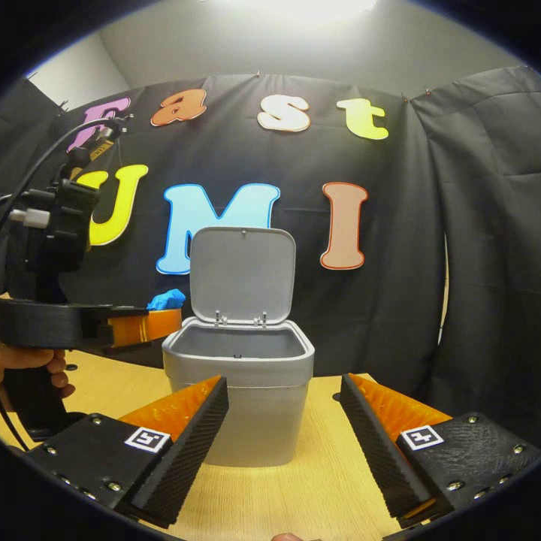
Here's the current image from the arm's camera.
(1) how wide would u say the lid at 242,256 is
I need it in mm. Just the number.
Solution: 193
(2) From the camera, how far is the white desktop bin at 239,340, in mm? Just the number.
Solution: 447
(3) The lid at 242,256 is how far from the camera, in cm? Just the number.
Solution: 42.4
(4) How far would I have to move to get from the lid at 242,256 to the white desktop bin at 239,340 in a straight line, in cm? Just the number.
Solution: 18.4
